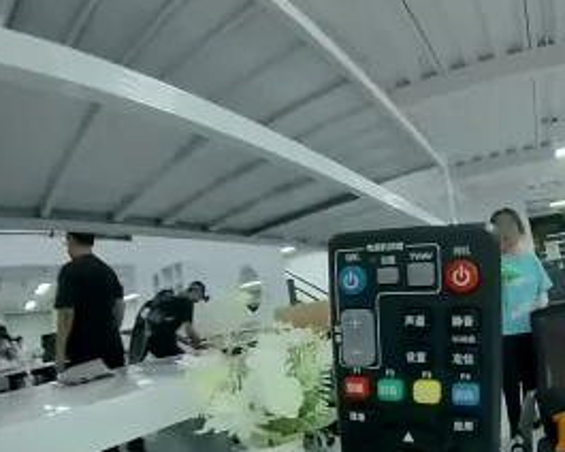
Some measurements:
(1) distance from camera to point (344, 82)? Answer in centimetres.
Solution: ~114.1 cm
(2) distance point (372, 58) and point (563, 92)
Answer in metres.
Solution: ~1.869 m
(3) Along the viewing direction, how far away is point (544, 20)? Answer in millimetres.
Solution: ~1715 mm
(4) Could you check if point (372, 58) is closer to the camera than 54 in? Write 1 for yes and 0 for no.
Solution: 0
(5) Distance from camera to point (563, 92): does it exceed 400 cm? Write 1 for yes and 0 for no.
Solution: 0
